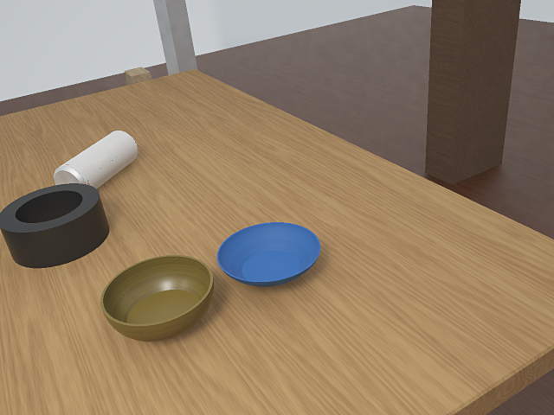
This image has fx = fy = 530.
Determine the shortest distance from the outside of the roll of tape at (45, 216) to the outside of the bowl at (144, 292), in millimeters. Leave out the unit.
115
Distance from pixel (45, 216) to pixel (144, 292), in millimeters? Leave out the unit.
224
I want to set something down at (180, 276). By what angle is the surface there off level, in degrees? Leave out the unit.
59
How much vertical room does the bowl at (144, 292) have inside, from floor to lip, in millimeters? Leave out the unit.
31
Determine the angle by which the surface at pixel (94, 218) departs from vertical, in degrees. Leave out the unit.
0
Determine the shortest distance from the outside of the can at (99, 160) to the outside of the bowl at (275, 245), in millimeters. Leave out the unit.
264
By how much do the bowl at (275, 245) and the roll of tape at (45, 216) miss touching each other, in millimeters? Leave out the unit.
168
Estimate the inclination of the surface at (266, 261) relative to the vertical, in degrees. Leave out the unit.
90
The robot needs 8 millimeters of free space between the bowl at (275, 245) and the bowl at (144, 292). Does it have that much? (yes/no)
Yes.
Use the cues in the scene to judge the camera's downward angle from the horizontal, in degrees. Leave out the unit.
30
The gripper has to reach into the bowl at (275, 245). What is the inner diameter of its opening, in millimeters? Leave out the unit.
101
